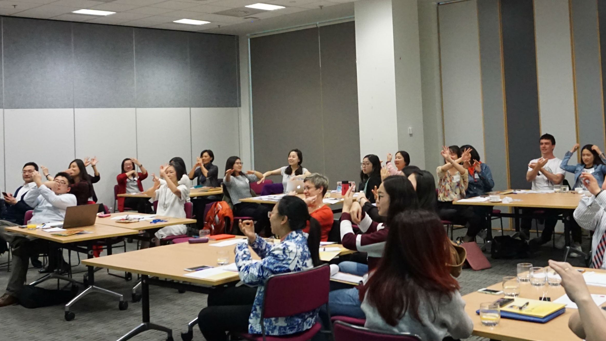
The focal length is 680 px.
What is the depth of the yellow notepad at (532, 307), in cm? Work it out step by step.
Opposite edges: (501, 308), (564, 305)
True size ≈ 27.0 cm
Apparent size = √((564 - 501)² + (308 - 305)²) = 63 px
Depth = focal length · true size / apparent size = 680 · 27.0 / 63 = 291.4 cm
